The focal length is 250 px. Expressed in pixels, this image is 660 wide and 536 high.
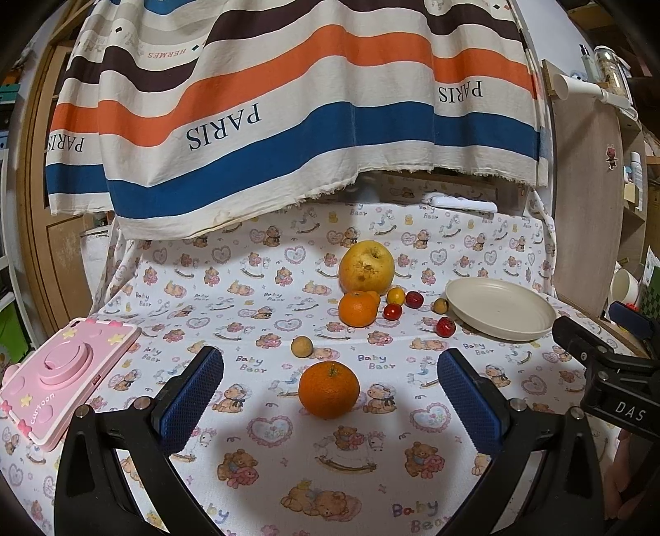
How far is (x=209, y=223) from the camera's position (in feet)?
1.109

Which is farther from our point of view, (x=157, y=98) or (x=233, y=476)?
(x=157, y=98)

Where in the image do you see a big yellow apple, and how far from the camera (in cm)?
(366, 267), 36.5 cm

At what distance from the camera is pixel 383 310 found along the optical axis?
339mm

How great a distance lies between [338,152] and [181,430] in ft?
1.017

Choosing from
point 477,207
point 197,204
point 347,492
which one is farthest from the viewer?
point 477,207

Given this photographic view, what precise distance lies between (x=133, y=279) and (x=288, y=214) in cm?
34.0

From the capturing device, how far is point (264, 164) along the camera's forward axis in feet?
1.080

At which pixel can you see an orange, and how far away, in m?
[329,389], 0.175 m

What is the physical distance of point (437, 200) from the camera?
416mm

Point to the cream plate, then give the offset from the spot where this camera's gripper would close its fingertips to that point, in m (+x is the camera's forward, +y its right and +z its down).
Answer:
(536, 326), offset (0.151, 0.316, 0.043)

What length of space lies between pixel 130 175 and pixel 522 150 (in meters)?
0.676

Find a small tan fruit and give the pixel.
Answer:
(301, 345)

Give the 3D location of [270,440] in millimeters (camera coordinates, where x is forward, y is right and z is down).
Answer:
(160, -44, 126)

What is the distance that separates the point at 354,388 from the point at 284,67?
42.5 centimetres

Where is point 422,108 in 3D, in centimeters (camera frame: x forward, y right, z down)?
(30.7, 14.3, -25.5)

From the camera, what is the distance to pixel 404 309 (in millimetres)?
365

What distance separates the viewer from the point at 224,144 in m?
0.324

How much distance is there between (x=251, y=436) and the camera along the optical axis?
16.1 centimetres

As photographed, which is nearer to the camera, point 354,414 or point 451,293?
point 354,414

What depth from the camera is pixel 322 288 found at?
43.0 centimetres
